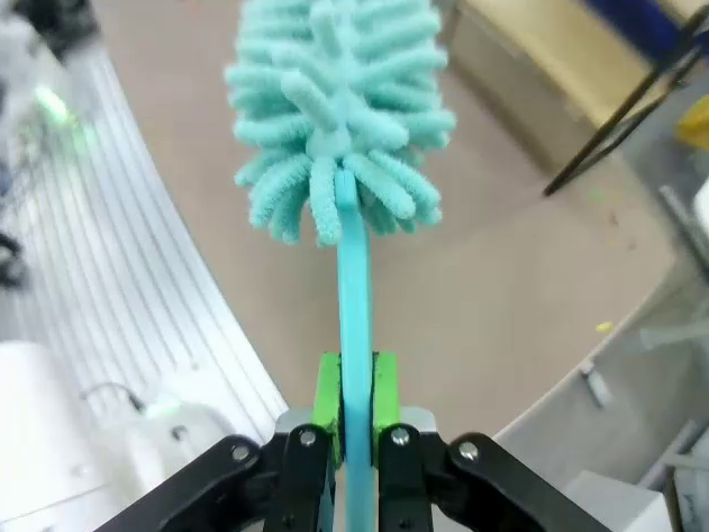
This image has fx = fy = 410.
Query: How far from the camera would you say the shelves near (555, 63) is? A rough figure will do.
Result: Roughly 402 millimeters.
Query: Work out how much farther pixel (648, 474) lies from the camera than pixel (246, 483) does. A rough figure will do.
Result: Roughly 1088 millimeters.
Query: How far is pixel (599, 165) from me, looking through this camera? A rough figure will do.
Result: Roughly 546 millimeters.
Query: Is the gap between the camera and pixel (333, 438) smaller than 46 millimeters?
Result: No.
